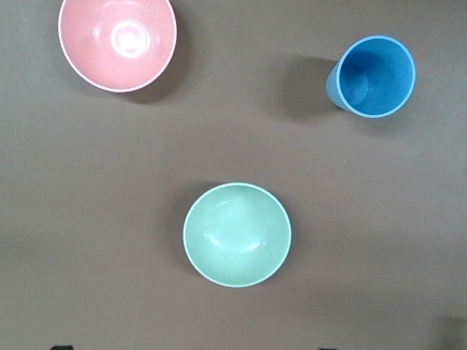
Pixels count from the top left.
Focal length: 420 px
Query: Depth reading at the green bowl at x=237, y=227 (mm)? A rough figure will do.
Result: Roughly 572 mm from the viewpoint.
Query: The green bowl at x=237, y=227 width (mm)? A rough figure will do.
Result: My estimate is 137 mm.
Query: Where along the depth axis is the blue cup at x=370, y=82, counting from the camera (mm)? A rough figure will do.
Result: Estimated at 527 mm.
